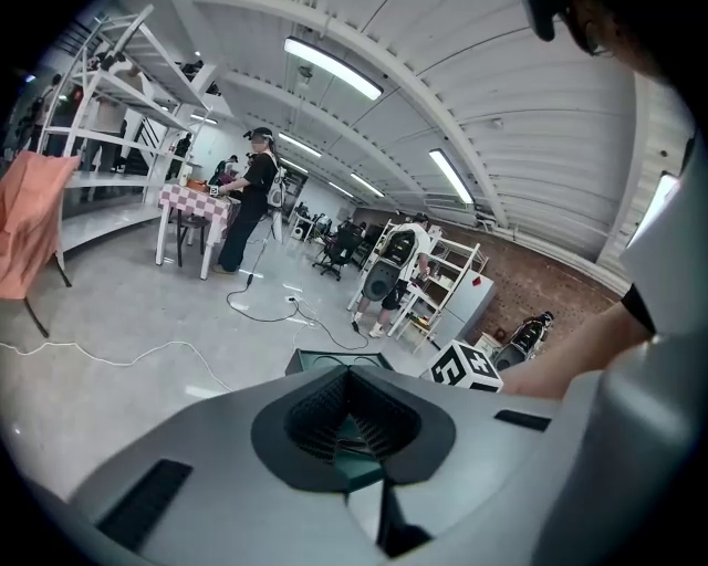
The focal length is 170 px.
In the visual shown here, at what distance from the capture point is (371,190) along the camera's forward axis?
4.97 meters

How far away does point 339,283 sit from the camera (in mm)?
3259

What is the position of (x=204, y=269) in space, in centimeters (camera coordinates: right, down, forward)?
(-139.9, -13.1, 129.2)

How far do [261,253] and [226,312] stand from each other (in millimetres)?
1717

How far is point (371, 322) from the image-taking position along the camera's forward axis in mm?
2370

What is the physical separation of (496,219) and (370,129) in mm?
2950

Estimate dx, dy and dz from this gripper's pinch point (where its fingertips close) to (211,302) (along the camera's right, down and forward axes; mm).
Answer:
(-1191, 114, 1070)

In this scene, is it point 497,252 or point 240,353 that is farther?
point 497,252

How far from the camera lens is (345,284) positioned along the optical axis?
135.38 inches

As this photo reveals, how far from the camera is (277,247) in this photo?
135.81 inches

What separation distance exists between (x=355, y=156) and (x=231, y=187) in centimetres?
366.0

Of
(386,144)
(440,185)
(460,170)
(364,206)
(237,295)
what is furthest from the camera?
(364,206)

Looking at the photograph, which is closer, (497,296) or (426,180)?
(497,296)

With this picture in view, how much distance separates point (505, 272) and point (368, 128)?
371.6 centimetres

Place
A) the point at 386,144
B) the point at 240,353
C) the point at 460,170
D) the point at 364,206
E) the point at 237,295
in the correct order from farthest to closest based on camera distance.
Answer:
the point at 364,206 > the point at 386,144 > the point at 460,170 > the point at 237,295 > the point at 240,353

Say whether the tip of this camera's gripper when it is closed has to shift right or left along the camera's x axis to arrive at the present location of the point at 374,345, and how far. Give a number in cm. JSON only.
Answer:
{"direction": "right", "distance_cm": 27.3}

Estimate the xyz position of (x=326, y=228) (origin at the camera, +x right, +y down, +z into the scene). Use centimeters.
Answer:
(-71.9, -167.8, 494.0)

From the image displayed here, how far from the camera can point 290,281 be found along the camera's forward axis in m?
2.31

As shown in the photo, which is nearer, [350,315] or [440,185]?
[350,315]

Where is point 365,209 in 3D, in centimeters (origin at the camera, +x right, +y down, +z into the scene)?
(53.9, -259.6, 557.9)

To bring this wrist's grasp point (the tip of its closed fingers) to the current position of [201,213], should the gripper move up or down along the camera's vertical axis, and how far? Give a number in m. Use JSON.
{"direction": "up", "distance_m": 0.646}

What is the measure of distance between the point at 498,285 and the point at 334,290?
312.7 cm

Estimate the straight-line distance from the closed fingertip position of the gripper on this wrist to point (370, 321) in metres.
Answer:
2.36

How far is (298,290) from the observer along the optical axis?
218.7cm

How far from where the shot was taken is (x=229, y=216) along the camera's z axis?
1.33 meters

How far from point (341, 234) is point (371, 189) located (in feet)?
9.45

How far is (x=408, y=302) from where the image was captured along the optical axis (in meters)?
2.17
